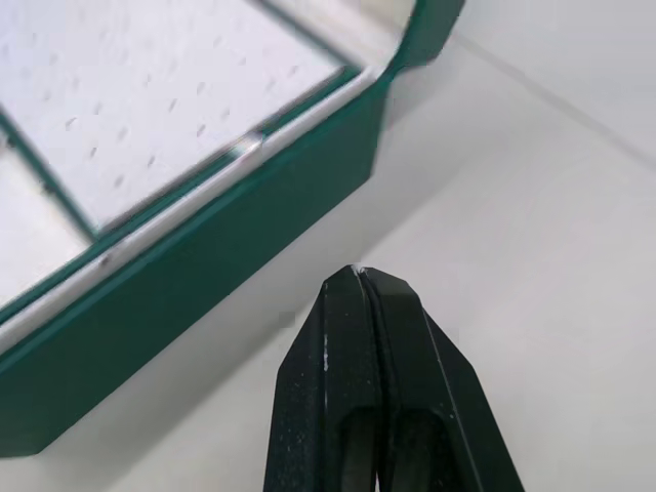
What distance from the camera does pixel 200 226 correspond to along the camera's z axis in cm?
11.0

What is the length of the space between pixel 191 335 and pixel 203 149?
0.073 m

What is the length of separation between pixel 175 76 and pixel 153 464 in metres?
0.123

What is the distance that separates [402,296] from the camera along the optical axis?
74 mm

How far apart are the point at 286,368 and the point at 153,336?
3.25 inches

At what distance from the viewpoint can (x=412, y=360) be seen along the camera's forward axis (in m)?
0.062

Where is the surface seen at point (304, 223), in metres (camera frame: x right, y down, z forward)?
(-0.009, -0.008, 0.159)

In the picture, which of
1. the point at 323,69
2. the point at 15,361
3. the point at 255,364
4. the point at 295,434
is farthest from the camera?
the point at 255,364

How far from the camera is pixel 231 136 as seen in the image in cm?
10.9

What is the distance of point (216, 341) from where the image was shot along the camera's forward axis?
5.74 inches

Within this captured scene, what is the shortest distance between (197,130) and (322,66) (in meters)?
0.042

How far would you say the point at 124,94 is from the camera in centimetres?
11.7

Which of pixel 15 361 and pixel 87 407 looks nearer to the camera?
pixel 15 361

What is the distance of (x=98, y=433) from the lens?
0.440 feet

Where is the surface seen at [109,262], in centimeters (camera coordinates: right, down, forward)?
(-5.4, 0.5, 9.8)

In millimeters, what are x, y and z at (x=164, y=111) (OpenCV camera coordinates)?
(-47, -38, 113)

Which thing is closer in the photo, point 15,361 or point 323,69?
point 15,361

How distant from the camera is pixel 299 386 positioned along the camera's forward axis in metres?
0.062

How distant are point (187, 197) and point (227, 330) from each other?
63 millimetres

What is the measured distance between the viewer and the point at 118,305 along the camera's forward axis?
108mm

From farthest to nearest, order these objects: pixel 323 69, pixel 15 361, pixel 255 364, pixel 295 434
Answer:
pixel 255 364
pixel 323 69
pixel 15 361
pixel 295 434

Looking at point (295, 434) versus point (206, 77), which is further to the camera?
point (206, 77)

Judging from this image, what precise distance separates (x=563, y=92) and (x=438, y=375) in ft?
0.617
